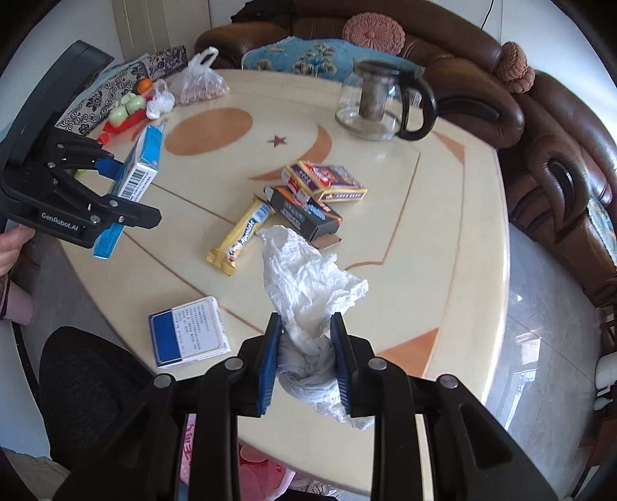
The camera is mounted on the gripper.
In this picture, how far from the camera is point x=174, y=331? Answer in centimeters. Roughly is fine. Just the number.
22
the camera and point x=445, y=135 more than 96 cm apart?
nope
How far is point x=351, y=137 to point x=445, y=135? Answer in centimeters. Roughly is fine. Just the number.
26
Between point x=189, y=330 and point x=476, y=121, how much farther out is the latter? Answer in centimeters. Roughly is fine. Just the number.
44
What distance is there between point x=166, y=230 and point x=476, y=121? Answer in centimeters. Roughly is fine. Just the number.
110
